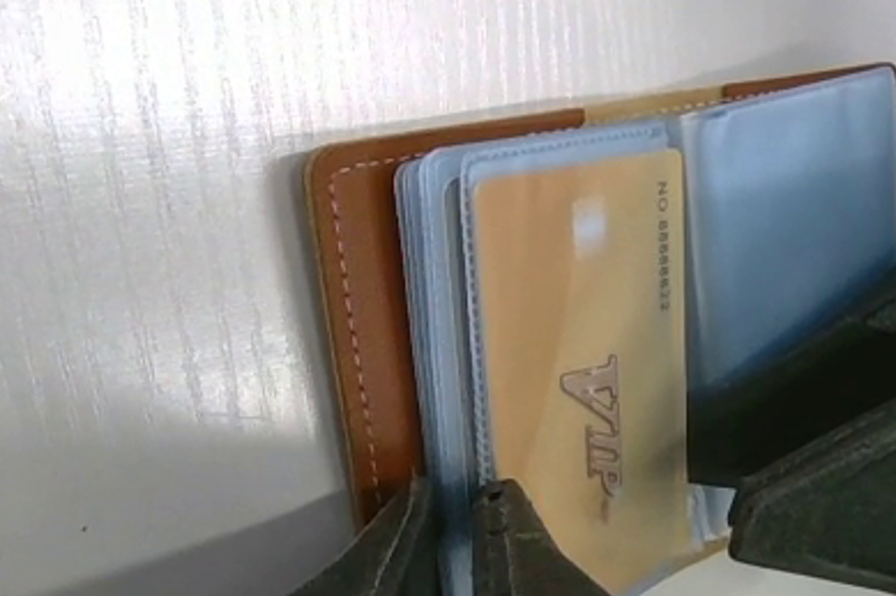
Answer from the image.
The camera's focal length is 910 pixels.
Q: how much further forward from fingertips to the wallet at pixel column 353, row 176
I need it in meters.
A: ~0.029 m.
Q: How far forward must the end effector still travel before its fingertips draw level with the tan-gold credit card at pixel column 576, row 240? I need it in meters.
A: ~0.038 m.
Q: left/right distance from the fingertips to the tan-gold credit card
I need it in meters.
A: Right by 0.021 m.
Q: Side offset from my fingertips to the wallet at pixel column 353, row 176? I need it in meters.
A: Left by 0.015 m.
